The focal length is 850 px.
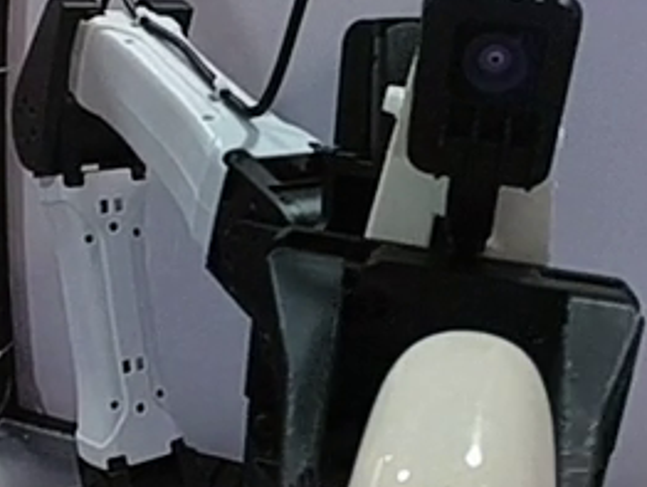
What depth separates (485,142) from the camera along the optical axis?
0.205m

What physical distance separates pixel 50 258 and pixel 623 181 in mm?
538

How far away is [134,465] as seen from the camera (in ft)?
1.819

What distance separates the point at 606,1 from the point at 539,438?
1.983ft

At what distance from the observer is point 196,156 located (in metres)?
0.389

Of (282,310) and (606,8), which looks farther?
(606,8)

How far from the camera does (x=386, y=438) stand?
8.7 centimetres

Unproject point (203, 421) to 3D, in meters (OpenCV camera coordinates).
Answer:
(-0.119, 0.174, 0.816)

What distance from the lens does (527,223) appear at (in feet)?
0.819

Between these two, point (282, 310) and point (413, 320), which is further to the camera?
point (413, 320)

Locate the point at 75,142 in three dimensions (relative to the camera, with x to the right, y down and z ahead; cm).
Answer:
(-15.3, -6.0, 50.1)

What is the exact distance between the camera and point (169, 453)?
0.573 m

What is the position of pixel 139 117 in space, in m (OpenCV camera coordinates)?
(-0.097, -0.064, 0.433)

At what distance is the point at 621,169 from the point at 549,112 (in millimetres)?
493

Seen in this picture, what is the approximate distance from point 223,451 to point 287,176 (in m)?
0.536

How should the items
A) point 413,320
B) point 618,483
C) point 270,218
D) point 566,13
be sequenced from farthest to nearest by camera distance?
point 618,483 → point 270,218 → point 413,320 → point 566,13

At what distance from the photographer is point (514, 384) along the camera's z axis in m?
0.091

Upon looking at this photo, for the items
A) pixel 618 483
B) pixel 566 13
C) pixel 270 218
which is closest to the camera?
pixel 566 13

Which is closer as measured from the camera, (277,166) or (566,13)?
(566,13)

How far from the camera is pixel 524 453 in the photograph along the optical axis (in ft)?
0.274

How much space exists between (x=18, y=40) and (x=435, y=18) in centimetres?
65.8

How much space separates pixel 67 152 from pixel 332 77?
261 millimetres

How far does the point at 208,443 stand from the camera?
0.823 metres
